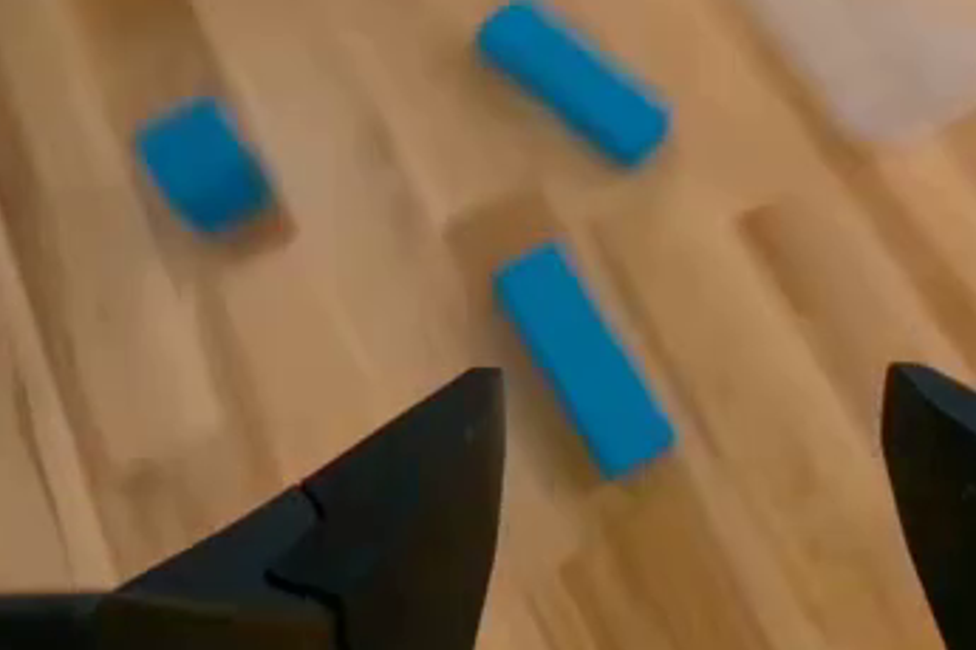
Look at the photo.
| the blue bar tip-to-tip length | 8 cm |
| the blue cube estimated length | 5 cm |
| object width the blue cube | 3 cm |
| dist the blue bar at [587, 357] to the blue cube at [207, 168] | 14 cm |
